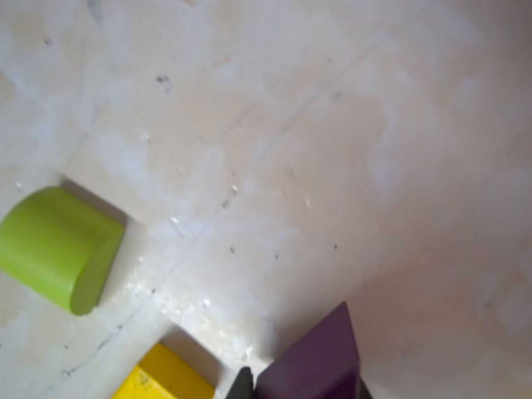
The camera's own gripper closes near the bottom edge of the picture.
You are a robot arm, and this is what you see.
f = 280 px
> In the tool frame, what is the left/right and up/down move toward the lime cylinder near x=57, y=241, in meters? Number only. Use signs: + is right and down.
(-0.074, -0.045)
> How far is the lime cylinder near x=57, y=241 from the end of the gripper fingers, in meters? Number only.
0.088
